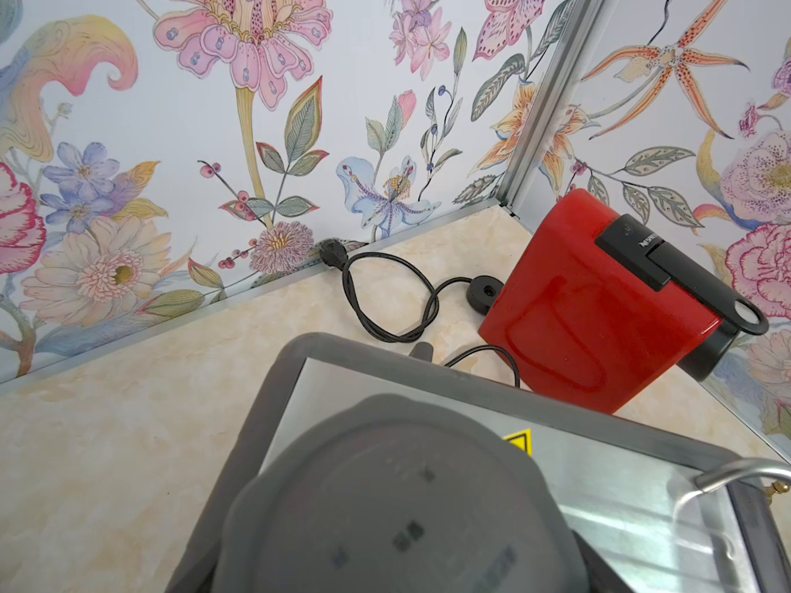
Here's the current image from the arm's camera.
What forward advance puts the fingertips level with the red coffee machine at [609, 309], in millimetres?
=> 290 millimetres
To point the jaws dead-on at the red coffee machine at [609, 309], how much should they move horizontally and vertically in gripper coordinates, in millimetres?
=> right: 204 millimetres, down: 63 millimetres
